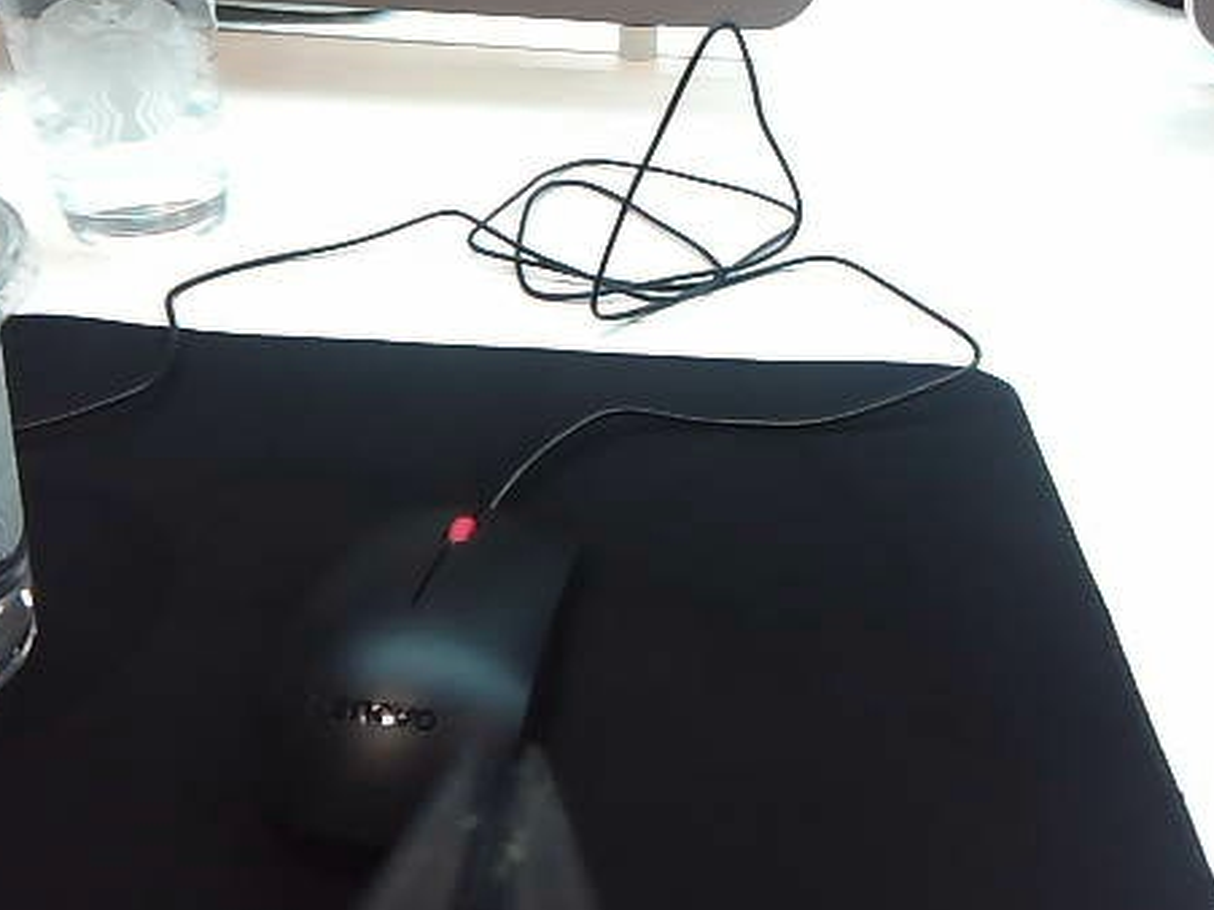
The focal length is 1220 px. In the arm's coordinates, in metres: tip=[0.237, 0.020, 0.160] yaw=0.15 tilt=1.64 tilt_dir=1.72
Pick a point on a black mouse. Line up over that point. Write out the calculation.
Black mouse: at (418, 644)
Where the gripper would land: below the image
Gap right in the image ~ -0.035 m
Gap up in the image ~ 0.138 m
Image right, in the arm's axes = (cos(yaw), sin(yaw)) = (cos(0.15), sin(0.15)) = (0.989, 0.149)
Image up, in the arm's axes = (-sin(yaw), cos(yaw)) = (-0.149, 0.989)
Move = gap right * image right + gap up * image up = -0.035 * (0.989, 0.149) + 0.138 * (-0.149, 0.989) = (-0.055, 0.131) m
Goal = tip + move = (0.237, 0.020) + (-0.055, 0.131) = (0.182, 0.151) m
Length of the move = sqrt((-0.055)**2 + 0.131**2) = 0.142 m
Lined up before moving (within 0.02 m)? 0.142 >= 0.02, so no
